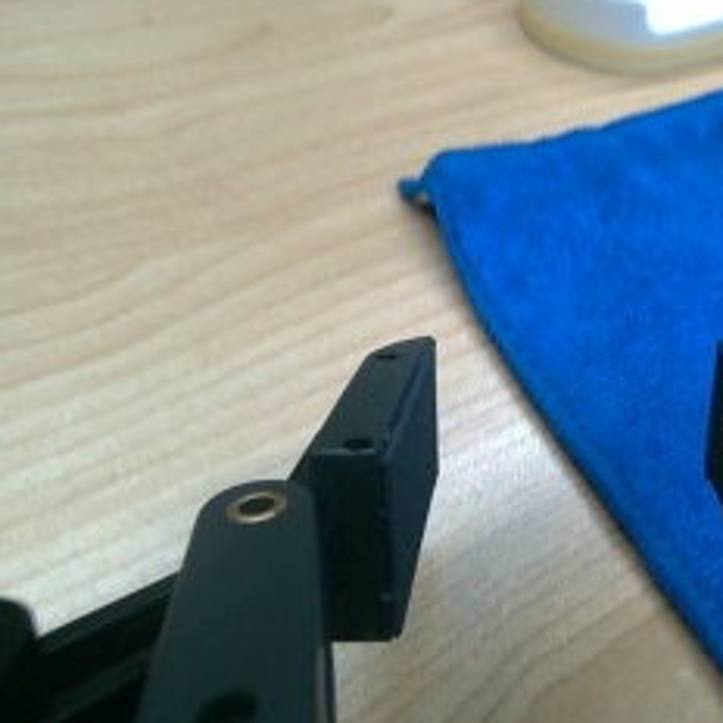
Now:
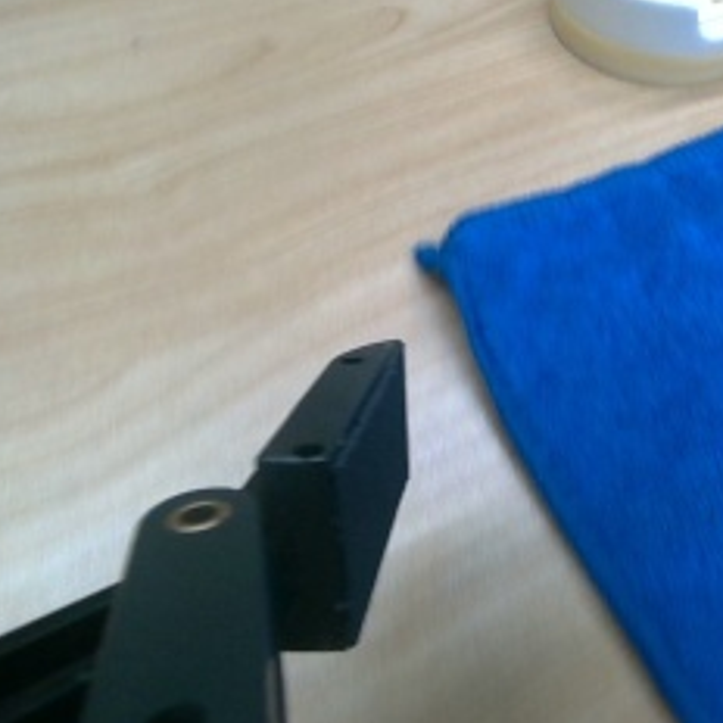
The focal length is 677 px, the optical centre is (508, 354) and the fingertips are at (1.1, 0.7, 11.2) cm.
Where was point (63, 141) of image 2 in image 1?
[80, 92]
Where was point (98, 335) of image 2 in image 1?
[109, 239]
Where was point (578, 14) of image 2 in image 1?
[543, 9]
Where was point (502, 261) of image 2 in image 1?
[476, 191]
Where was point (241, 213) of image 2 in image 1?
[242, 152]
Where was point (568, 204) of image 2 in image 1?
[534, 153]
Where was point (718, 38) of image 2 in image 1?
[665, 32]
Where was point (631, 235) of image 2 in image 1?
[589, 179]
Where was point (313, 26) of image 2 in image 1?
[308, 15]
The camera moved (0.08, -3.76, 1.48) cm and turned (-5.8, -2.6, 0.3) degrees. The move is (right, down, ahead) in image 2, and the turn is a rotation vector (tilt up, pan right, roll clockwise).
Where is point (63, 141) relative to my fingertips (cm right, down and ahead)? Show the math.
In image 1: (80, 92)
Lens distortion: small
With the camera's turn undone = (80, 92) rotated by (5.8, 2.6, -0.3) degrees = (102, 21)
Parallax in y = 21 - 141 = -120 px
Pixels from centre = 21 - 354 = -333 px
Depth = (focal length * move down - pixels from centre * move ahead) / parallax = (677 * (-3.76) - (-333) * 1.48) / (-120) = (-2545.52 - (-492.84)) / (-120) = -2052.68 / (-120) = 17.1 cm
Right of the camera = (x - centre x) * depth / focal length = (63 - 508) * 17.1 / 677 = -11.2 cm
Down from the camera = (y - centre y) * depth / focal length = (141 - 354) * 17.1 / 677 = -5.4 cm
From the fingertips = (right, down, depth) - fingertips = (-11.2, -5.4, 17.1) - (1.1, 0.7, 11.2) = (-12.3, -6.1, 5.9) cm
Between the fingers? no
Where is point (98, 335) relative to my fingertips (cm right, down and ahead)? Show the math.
In image 1: (109, 239)
Lens distortion: small
With the camera's turn undone = (109, 239) rotated by (5.8, 2.6, -0.3) degrees = (140, 173)
Parallax in y = 173 - 335 = -162 px
Pixels from centre = 173 - 354 = -181 px
Depth = (focal length * move down - pixels from centre * move ahead) / parallax = (677 * (-3.76) - (-181) * 1.48) / (-162) = (-2545.52 - (-267.88)) / (-162) = -2277.64 / (-162) = 14.1 cm
Right of the camera = (x - centre x) * depth / focal length = (98 - 508) * 14.1 / 677 = -8.5 cm
Down from the camera = (y - centre y) * depth / focal length = (335 - 354) * 14.1 / 677 = -0.4 cm
From the fingertips = (right, down, depth) - fingertips = (-8.5, -0.4, 14.1) - (1.1, 0.7, 11.2) = (-9.6, -1.1, 2.9) cm
Between the fingers? no
